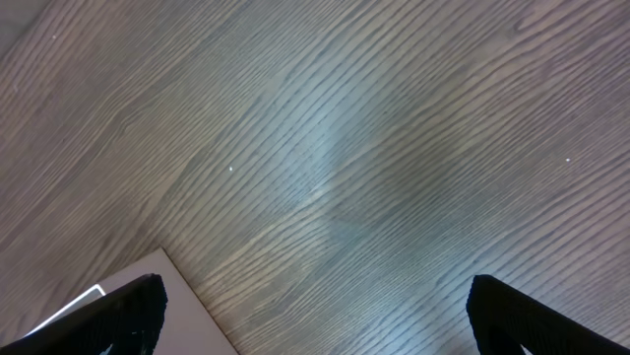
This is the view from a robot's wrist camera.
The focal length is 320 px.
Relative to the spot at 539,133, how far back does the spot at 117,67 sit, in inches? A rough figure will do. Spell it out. two inches
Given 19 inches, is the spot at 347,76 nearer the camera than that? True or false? true
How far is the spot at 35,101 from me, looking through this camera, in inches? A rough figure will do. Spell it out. sixteen inches
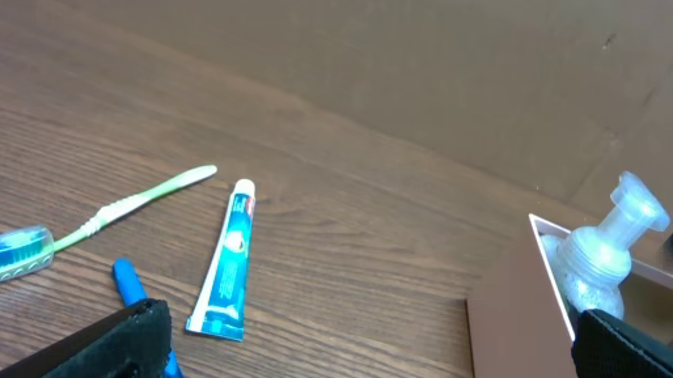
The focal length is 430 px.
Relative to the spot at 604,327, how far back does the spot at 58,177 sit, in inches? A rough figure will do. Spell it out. ten inches
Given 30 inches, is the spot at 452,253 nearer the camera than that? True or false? true
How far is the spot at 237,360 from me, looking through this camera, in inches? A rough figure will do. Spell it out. ten inches
